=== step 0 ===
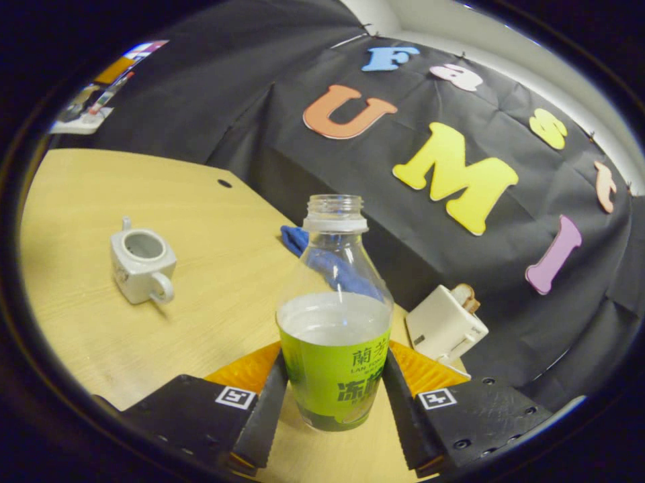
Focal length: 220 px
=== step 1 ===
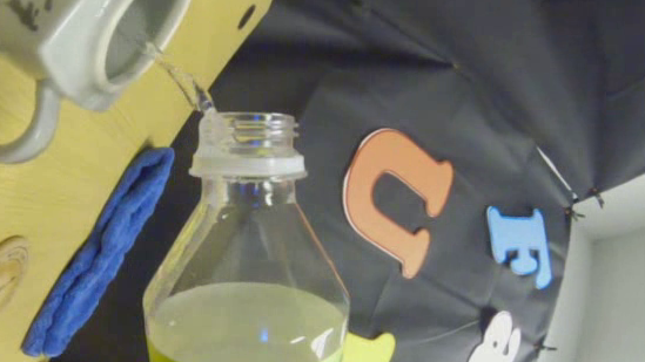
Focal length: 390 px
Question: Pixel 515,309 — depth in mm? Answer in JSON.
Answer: {"estimate_mm": 1091}

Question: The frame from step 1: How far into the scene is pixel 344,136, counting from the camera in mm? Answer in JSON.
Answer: {"estimate_mm": 869}

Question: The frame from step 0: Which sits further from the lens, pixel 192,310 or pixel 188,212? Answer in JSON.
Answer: {"estimate": "pixel 188,212"}

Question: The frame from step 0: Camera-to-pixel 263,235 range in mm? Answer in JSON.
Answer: {"estimate_mm": 524}

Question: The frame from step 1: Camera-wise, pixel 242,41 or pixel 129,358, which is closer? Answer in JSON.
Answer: {"estimate": "pixel 129,358"}

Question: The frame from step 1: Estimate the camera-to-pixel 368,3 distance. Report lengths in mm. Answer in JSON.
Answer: {"estimate_mm": 926}

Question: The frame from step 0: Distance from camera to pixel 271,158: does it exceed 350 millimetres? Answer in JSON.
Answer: {"estimate": true}

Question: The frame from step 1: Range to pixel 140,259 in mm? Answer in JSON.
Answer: {"estimate_mm": 608}

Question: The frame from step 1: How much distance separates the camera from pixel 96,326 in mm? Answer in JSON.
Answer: {"estimate_mm": 541}

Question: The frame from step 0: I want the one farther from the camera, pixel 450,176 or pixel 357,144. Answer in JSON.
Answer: {"estimate": "pixel 357,144"}

